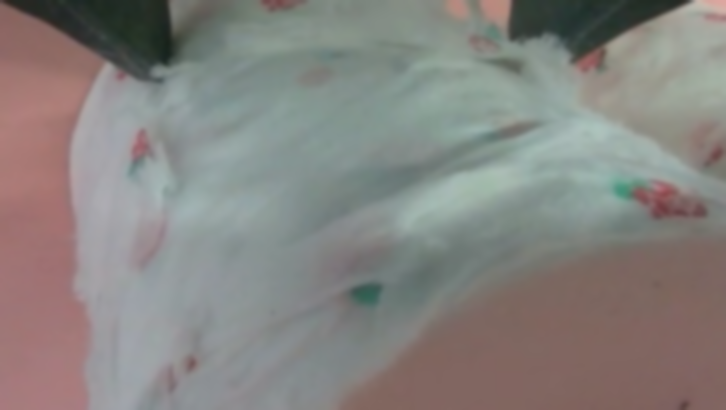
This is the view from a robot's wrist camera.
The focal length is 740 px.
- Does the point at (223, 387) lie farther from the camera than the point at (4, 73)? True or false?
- false
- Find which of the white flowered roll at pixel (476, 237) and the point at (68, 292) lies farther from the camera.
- the point at (68, 292)
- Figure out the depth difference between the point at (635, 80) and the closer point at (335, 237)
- 96mm
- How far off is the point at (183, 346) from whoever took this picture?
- 97mm
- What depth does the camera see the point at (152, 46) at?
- 132mm
